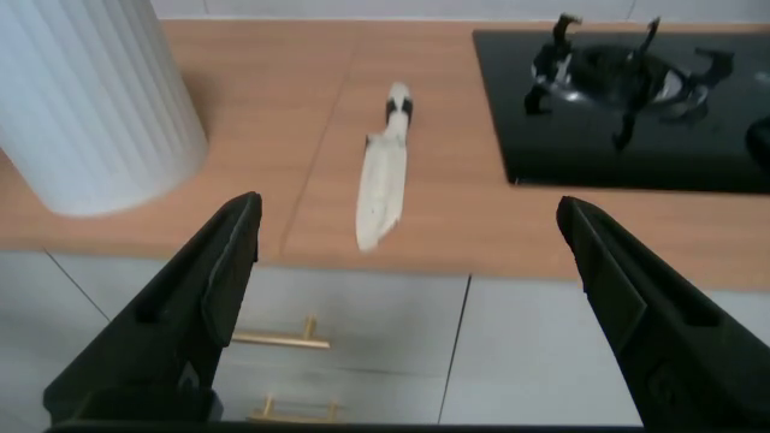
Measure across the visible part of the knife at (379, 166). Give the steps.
Physical size ≈ 4.1 cm
Edges: (364, 165), (406, 169)
Size in the image = √((406 − 364)² + (169 − 165)²) = 42 px
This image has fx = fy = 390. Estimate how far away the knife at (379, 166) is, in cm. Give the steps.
Distance = focal length × physical size / size in the image = 390 × 4.1 / 42 = 38.1 cm
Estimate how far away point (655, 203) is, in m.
0.36
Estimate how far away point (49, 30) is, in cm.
25.9
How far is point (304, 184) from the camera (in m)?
0.38
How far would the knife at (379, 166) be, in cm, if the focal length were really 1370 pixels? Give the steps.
Distance = focal length × physical size / size in the image = 1370 × 4.1 / 42 = 133.7 cm
